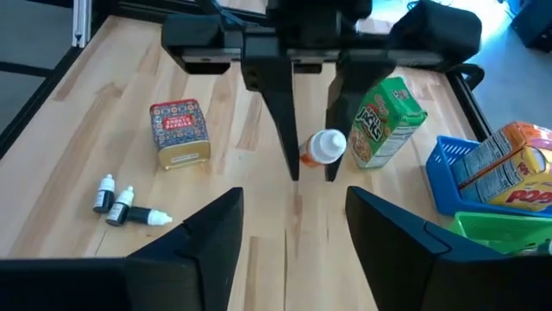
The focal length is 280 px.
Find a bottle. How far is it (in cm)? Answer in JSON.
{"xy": [321, 147], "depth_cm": 14.4}
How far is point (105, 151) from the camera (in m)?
0.38
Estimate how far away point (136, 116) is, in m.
0.42
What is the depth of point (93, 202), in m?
0.34
